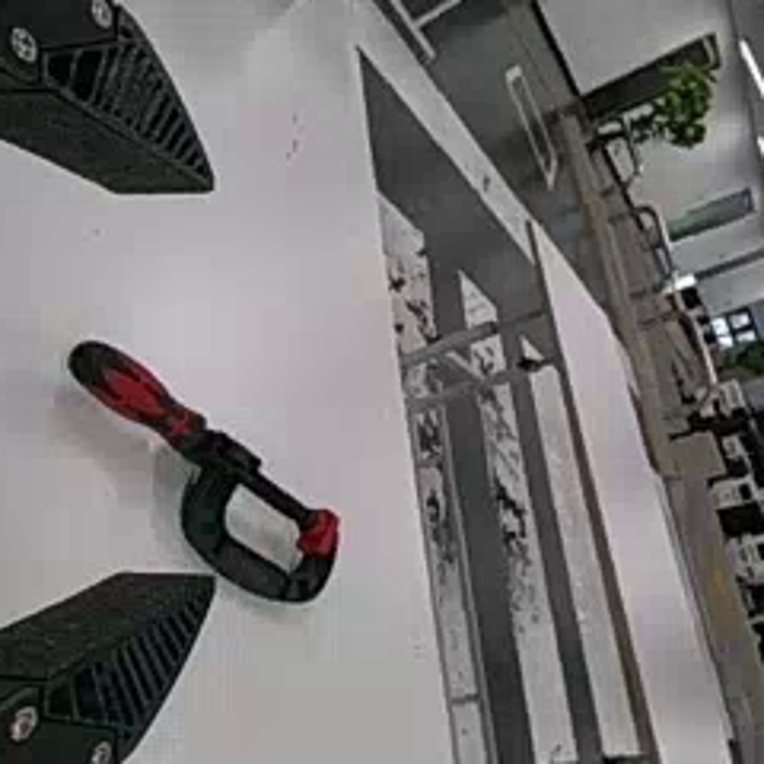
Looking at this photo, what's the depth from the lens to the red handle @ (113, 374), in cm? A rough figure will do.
33 cm
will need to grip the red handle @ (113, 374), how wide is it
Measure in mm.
24 mm
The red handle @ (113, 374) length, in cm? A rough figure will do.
7 cm
